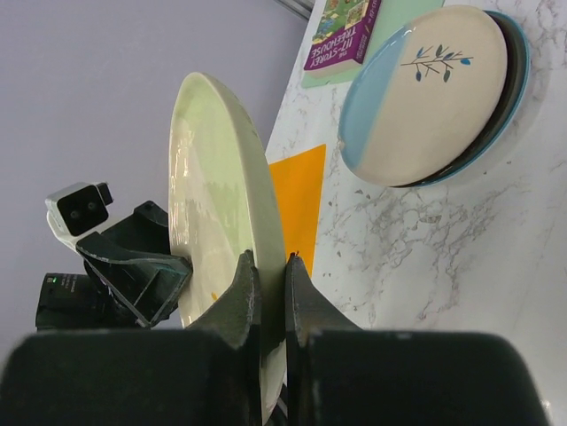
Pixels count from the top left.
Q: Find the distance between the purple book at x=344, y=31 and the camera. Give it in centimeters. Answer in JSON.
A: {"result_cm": 57.7}
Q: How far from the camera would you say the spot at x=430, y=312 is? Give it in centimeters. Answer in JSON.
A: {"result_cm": 35.3}
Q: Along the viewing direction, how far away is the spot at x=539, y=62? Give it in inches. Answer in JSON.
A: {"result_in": 12.7}
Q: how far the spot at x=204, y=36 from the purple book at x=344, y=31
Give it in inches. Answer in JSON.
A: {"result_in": 12.2}
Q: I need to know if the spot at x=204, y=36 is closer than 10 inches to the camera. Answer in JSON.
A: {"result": false}
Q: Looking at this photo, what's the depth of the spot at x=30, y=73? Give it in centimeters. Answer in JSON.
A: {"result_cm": 60.0}
